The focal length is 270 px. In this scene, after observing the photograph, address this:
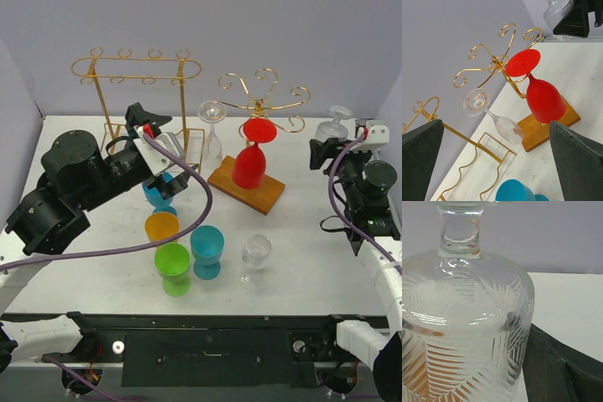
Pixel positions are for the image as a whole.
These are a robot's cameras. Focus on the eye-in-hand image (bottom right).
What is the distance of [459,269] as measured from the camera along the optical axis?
4.00 inches

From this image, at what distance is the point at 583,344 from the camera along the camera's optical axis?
0.50 meters

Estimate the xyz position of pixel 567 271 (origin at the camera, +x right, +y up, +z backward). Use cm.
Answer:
(14.6, 6.8, -63.4)

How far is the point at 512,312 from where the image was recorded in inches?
3.90

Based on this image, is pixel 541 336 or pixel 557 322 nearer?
pixel 541 336

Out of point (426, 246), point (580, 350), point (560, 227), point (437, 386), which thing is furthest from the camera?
point (426, 246)

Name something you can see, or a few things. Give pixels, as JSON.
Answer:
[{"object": "wine glass", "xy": [459, 331]}]

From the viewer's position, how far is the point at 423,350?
97 millimetres

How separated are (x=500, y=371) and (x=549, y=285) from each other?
1.637 ft

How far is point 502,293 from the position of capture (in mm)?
99

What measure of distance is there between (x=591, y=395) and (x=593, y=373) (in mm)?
11

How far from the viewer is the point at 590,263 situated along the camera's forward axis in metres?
0.61

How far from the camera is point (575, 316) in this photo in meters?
0.54

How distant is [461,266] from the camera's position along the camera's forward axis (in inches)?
4.01

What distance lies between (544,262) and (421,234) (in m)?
0.28

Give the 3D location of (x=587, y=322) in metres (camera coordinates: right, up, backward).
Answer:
(0.158, -0.040, -0.532)

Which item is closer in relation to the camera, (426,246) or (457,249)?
(457,249)
